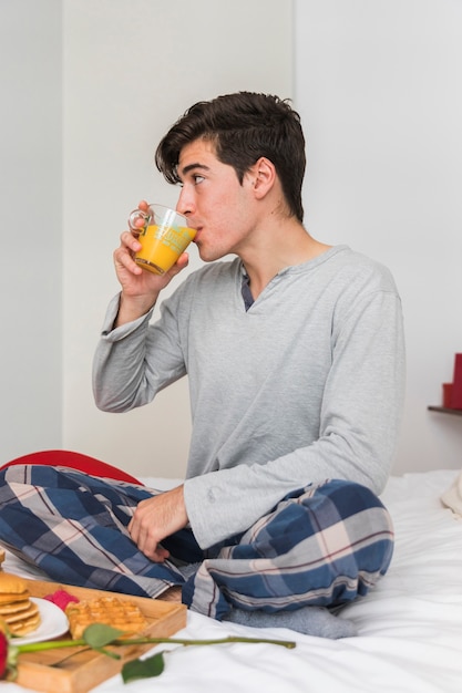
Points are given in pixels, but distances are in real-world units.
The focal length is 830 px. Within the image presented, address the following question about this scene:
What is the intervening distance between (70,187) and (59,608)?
2.41 m

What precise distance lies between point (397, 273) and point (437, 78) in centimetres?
72

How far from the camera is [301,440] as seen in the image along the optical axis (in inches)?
55.3

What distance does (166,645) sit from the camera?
979mm

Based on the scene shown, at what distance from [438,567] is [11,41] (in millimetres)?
2391

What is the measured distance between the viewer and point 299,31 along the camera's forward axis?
311cm

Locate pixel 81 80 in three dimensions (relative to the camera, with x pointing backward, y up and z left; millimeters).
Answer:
(-3182, 1016, 570)

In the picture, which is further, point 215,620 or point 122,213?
point 122,213

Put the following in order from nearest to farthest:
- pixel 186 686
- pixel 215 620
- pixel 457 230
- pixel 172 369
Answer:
pixel 186 686, pixel 215 620, pixel 172 369, pixel 457 230

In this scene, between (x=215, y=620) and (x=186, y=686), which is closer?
(x=186, y=686)

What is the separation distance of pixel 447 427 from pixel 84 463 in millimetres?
1760

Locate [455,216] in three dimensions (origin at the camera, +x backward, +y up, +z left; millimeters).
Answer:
(-3045, 475, -821)

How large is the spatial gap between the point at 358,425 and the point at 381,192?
79.2 inches

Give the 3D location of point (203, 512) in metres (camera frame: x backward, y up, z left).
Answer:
(-1.17, -0.23, 0.04)

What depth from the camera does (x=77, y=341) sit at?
319 cm

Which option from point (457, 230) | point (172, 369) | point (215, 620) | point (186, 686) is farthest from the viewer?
point (457, 230)

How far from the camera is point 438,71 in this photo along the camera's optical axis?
302 cm

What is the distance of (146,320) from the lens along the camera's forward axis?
1.58m

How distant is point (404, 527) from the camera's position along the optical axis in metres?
1.65

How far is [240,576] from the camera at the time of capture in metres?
1.10

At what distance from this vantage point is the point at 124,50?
3.15 metres

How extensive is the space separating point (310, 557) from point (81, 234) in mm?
2349

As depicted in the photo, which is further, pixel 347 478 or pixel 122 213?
pixel 122 213
